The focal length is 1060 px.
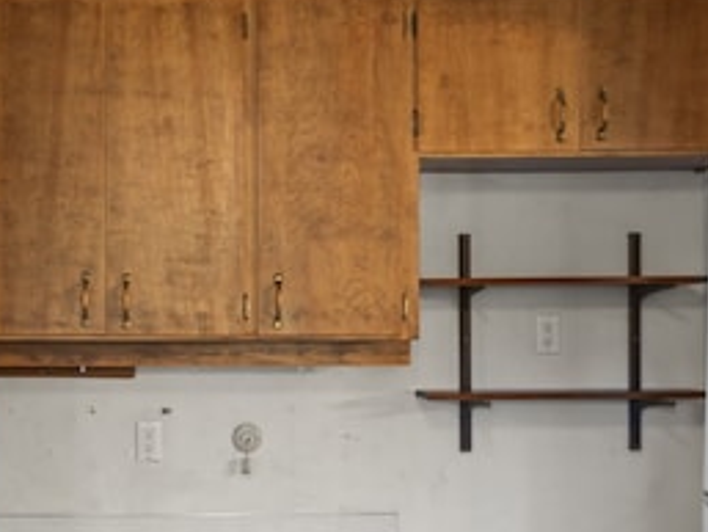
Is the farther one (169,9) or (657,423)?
(657,423)

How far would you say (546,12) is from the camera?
2903mm

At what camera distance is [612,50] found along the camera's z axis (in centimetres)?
291

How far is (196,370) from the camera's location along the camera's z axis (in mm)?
3036

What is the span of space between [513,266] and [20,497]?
1.58 meters

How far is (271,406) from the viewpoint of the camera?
3068 mm

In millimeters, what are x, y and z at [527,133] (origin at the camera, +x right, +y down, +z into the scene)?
(437, -339, 2881)

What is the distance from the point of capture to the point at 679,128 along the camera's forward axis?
293cm

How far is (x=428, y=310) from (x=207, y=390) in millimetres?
681

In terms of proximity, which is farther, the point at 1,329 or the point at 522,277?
the point at 522,277

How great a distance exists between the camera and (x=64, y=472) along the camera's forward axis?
9.68 feet

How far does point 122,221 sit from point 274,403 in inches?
29.0

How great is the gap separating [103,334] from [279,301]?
465 mm

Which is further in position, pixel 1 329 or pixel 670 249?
pixel 670 249

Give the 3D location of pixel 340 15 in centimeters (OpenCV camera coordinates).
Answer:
(-4, -65, 282)

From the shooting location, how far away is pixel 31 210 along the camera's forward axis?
2654 mm

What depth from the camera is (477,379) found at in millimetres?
3157

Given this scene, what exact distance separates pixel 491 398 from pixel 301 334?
60cm

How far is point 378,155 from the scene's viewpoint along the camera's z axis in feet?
9.23

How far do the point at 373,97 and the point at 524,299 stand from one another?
2.56 ft

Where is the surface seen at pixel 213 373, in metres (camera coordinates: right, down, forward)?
(-0.41, 0.31, 3.04)
